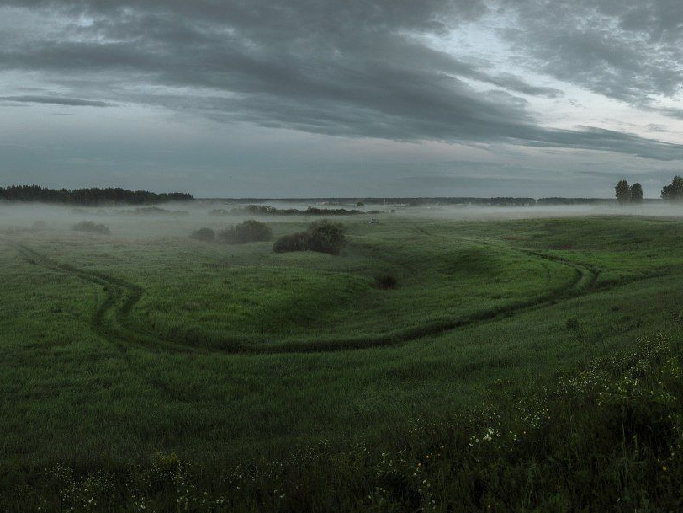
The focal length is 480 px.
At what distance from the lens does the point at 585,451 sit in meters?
6.28

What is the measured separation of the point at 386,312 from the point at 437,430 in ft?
86.7

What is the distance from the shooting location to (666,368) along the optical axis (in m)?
9.33

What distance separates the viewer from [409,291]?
4368 centimetres

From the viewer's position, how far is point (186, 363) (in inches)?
903

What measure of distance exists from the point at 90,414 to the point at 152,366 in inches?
202

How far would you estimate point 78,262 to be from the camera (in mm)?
50278

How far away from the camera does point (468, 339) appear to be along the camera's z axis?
25.4 meters

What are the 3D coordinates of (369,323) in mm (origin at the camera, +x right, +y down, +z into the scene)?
(1834, 4400, 31583)

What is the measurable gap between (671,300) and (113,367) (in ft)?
90.4

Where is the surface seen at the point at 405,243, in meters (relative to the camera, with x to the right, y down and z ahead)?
(10.14, -1.98, 77.41)

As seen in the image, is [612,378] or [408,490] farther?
[612,378]

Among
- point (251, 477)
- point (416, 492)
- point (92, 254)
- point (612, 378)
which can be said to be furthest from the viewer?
point (92, 254)

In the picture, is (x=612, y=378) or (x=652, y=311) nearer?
(x=612, y=378)

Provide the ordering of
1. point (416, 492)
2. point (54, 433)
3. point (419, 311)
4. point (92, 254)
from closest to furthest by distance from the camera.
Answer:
point (416, 492) → point (54, 433) → point (419, 311) → point (92, 254)

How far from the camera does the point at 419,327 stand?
2930 centimetres

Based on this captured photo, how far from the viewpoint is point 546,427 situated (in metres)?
7.28

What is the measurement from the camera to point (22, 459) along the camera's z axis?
1258 centimetres

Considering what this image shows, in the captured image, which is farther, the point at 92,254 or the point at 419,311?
the point at 92,254

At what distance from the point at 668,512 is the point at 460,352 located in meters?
17.8

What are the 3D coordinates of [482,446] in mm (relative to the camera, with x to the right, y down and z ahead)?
(2056, 2765, 7076)

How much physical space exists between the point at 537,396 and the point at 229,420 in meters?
10.4

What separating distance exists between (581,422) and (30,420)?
57.6ft
